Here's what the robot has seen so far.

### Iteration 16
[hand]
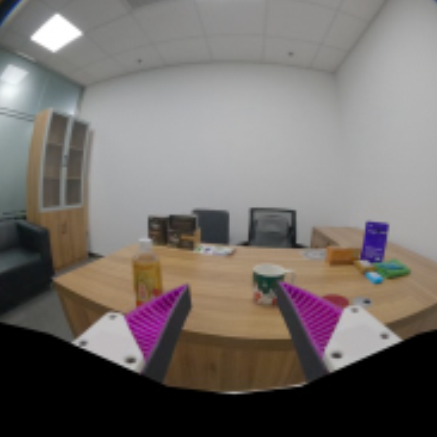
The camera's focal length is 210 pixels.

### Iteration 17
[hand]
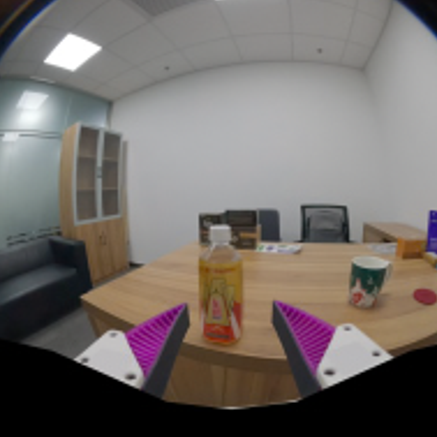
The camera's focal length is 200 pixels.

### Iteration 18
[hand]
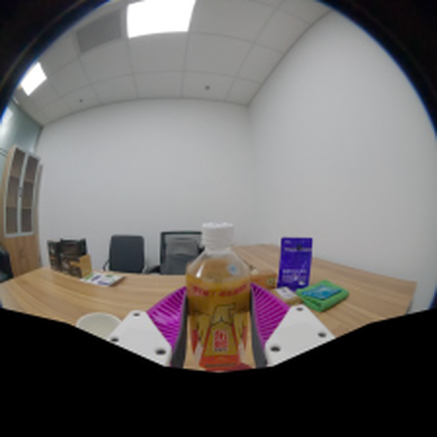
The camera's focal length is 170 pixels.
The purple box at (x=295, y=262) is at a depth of 2 feet.
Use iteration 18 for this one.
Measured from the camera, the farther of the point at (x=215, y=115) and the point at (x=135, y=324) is the point at (x=215, y=115).
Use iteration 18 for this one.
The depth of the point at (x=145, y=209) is 5 feet.
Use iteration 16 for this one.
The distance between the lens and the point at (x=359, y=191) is 5 feet.
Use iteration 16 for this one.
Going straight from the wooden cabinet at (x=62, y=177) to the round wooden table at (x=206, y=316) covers 7 feet.
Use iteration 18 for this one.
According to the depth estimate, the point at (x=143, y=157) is 5 feet from the camera.
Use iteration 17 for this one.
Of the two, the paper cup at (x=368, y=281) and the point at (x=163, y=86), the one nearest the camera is the paper cup at (x=368, y=281).
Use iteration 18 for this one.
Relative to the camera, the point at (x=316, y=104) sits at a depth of 3 feet.
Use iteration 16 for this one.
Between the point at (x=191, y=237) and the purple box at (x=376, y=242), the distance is 3 feet.
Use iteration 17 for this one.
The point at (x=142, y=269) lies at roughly 2 feet from the camera.
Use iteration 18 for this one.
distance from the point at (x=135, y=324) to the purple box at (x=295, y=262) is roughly 2 feet
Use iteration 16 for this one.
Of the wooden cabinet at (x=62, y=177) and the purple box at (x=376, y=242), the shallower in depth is the purple box.
